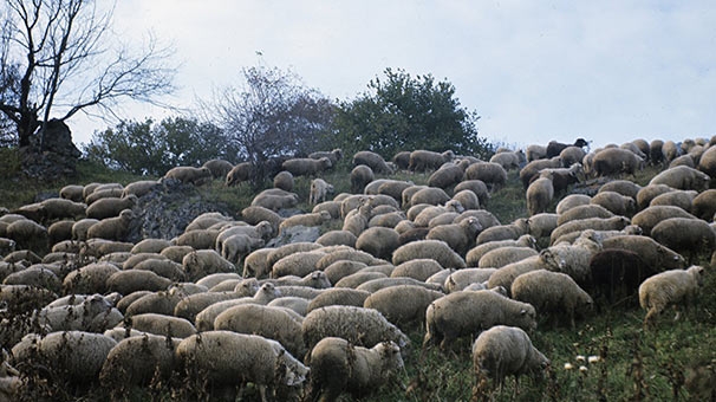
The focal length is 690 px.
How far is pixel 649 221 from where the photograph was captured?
12203 millimetres

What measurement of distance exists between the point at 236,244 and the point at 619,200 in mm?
8402

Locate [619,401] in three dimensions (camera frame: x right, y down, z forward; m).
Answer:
(2.22, 1.70, 5.84)

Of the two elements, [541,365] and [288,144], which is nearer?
[541,365]

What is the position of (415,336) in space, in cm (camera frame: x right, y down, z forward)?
(74, 174, 886)

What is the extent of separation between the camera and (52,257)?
14562mm

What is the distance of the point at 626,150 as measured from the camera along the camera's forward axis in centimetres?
1869

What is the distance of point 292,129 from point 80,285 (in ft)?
50.4

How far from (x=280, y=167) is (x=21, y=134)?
13.0m

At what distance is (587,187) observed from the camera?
1752 centimetres

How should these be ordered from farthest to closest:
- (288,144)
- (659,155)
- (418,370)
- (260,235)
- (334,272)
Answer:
(288,144), (659,155), (260,235), (334,272), (418,370)

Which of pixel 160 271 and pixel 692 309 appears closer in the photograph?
pixel 692 309

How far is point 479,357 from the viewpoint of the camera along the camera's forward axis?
21.9 ft

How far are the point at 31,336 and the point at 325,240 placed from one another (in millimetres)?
8379

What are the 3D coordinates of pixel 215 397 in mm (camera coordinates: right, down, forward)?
(-1408, 1945, 6793)

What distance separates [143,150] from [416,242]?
78.5ft

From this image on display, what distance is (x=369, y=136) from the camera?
30688mm

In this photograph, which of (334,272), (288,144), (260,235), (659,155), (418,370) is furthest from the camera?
(288,144)

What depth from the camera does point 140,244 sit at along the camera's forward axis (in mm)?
15461

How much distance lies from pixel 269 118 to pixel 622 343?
1882cm

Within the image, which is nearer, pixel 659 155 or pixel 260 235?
pixel 260 235

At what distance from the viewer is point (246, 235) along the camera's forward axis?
16.0m

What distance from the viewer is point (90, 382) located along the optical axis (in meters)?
7.12
